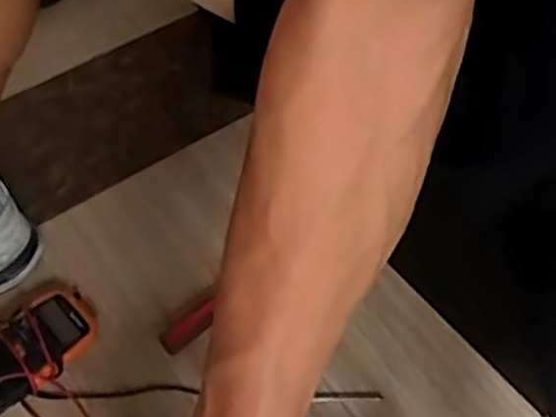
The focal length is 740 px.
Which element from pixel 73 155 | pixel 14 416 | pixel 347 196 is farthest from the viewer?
pixel 73 155

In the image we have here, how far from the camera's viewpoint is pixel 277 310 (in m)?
0.326

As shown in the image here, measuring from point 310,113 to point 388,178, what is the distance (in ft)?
0.155

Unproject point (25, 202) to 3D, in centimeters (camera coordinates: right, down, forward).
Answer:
(-24.0, -0.6, 68.5)

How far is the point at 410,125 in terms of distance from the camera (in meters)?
0.312

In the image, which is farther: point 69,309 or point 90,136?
point 90,136

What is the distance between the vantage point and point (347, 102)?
0.297m

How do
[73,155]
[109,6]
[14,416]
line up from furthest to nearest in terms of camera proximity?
[109,6]
[73,155]
[14,416]

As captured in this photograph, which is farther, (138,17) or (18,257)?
(138,17)

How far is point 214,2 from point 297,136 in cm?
14.2

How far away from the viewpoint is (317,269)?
323 mm

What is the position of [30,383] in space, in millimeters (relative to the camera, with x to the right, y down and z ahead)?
(-196, 139, 571)

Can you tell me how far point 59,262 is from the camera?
0.654 metres

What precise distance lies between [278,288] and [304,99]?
0.084 m

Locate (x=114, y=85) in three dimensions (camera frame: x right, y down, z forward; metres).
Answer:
(-0.167, -0.126, 0.741)

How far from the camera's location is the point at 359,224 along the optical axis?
0.322 meters

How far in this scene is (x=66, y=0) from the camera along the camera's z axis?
782 millimetres

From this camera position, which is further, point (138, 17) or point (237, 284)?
point (138, 17)

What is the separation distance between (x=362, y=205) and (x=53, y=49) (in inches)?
22.34

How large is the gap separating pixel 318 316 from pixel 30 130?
1.564ft

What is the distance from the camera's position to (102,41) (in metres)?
0.802

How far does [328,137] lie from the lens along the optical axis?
30.2 centimetres
